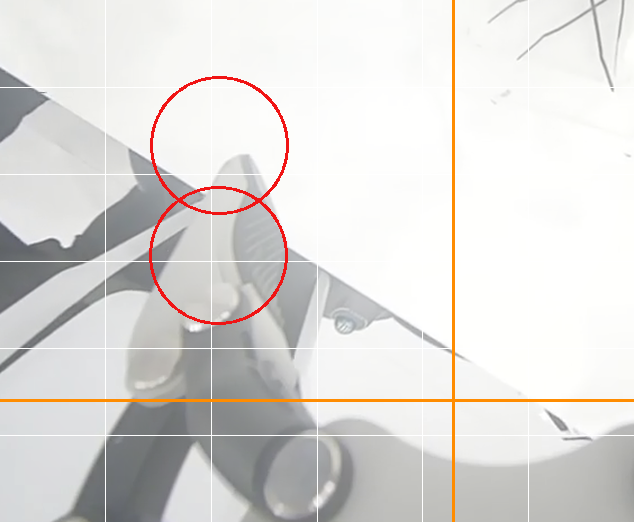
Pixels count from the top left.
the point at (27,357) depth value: 16.6 inches
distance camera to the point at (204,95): 12.8 inches
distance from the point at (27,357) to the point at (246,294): 14.2 inches
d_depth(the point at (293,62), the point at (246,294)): 7.2 inches
